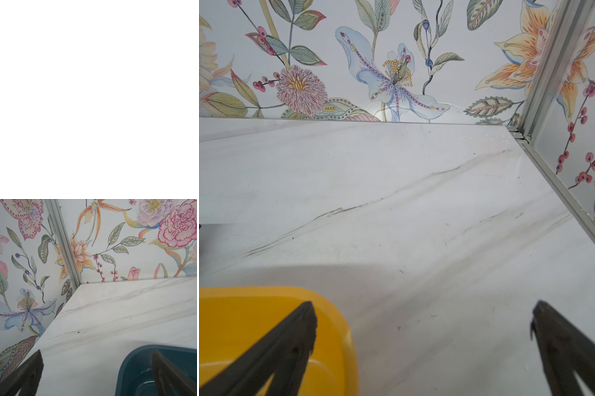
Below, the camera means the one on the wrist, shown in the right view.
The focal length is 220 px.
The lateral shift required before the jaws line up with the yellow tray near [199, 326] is 13 cm left.
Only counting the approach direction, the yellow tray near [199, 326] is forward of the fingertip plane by 2 cm.
